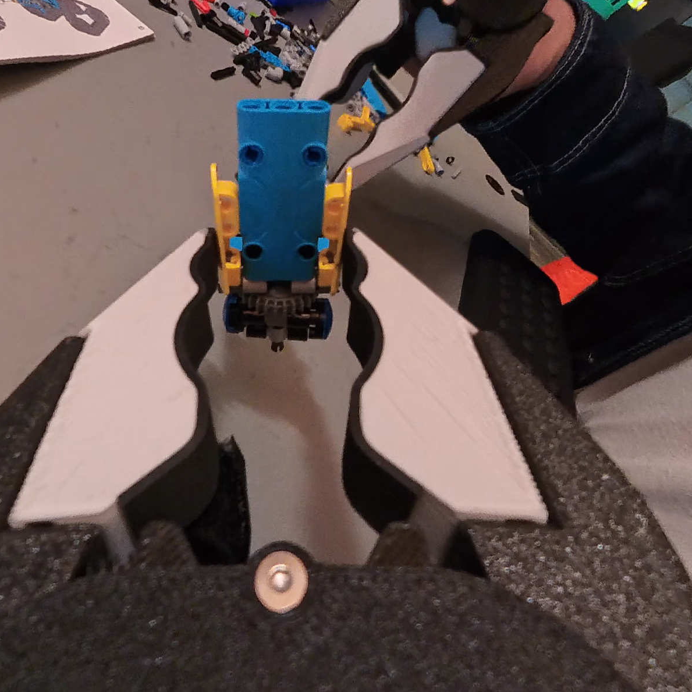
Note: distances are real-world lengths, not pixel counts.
Can you measure the spot at (604, 260) to the spot at (590, 109)?
Answer: ~0.136 m
What is the depth value of the spot at (127, 448)?
Answer: ~0.070 m
How far back from the lens is the spot at (165, 389)?
Answer: ~0.079 m
Which is the more distant of the spot at (442, 329) and the spot at (604, 260)?
Answer: the spot at (604, 260)
ok so the spot at (590, 109) and the spot at (87, 397), which one is further away from the camera in this shot
Answer: the spot at (590, 109)
Measure the straight-line distance from the spot at (127, 448) to the spot at (87, 397).
Answer: ~0.014 m
What depth does the camera see the spot at (344, 465) at?
Answer: ~0.085 m
